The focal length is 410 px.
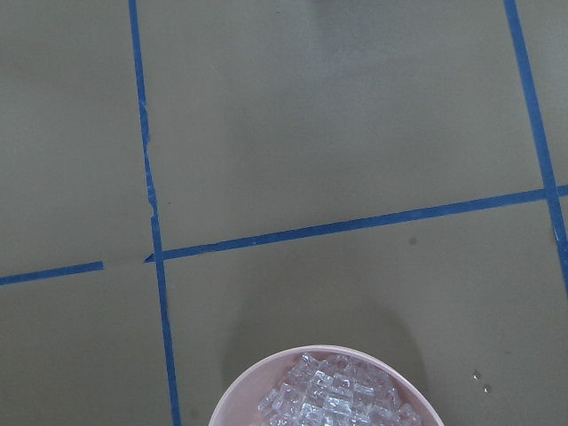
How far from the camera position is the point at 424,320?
398 mm

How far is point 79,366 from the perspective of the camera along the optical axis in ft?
1.574

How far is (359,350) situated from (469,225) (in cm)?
16.2

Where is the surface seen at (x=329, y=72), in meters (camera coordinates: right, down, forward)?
(0.048, -0.148, 0.437)

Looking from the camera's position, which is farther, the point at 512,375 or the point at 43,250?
the point at 43,250

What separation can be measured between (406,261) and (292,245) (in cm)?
11.6

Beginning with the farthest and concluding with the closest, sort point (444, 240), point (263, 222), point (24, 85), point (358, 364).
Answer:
point (24, 85)
point (263, 222)
point (444, 240)
point (358, 364)

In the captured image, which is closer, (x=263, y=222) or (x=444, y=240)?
(x=444, y=240)

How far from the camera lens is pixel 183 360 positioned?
451 mm

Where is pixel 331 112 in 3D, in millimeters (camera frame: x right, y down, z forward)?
(49, -105, 434)

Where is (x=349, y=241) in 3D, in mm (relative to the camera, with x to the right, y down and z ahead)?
(66, 31, 420)

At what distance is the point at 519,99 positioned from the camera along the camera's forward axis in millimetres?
393

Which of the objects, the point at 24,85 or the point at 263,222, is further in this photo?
the point at 24,85

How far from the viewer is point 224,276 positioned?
1.467ft

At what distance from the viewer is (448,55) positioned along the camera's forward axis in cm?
41.1

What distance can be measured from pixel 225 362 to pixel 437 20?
41.8 centimetres

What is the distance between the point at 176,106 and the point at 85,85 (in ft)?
0.418

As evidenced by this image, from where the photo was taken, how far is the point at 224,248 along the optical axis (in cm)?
44.9

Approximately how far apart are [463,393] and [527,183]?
207 mm

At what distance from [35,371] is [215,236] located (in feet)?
0.920

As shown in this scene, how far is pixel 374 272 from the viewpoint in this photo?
16.23 inches

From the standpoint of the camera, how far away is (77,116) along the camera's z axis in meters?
0.504

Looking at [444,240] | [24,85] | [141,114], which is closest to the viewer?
[444,240]
